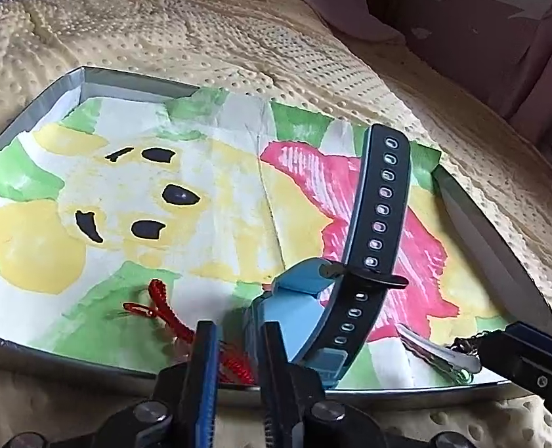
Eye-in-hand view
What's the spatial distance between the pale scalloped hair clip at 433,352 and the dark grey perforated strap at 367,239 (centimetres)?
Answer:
11.1 cm
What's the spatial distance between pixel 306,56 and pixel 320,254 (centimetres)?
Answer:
51.2 cm
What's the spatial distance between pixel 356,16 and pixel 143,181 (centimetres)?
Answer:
136.2 cm
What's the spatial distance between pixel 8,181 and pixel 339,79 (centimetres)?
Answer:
52.2 cm
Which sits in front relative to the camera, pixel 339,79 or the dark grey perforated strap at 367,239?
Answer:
the dark grey perforated strap at 367,239
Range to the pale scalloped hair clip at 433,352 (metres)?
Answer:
0.198 m
